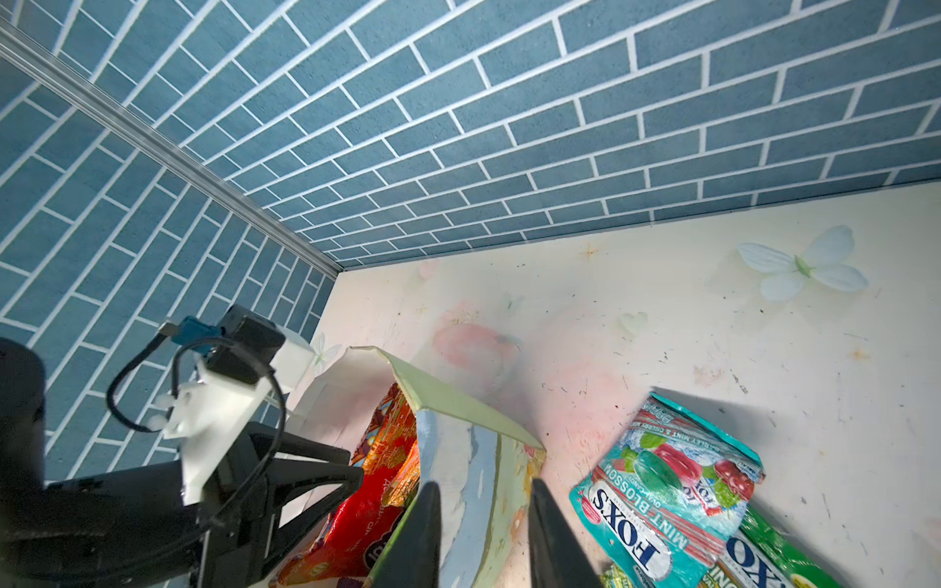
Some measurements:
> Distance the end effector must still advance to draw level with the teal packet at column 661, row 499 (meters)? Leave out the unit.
0.148
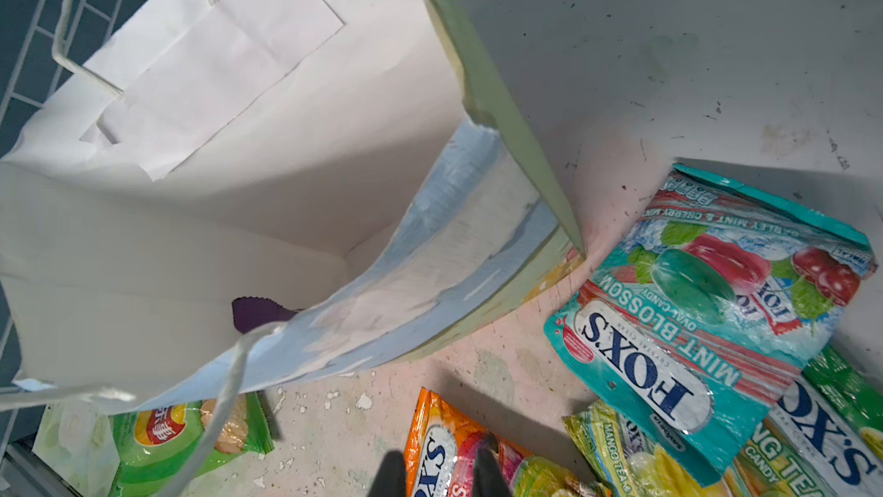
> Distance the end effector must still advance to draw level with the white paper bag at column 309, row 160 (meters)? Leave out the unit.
0.198
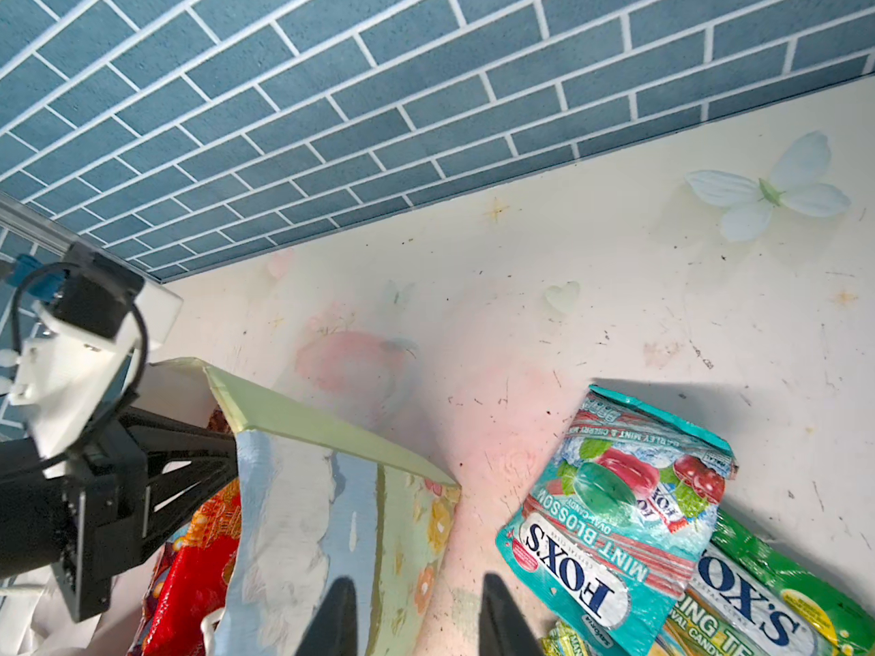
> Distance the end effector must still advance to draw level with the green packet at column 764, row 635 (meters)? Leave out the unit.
0.117
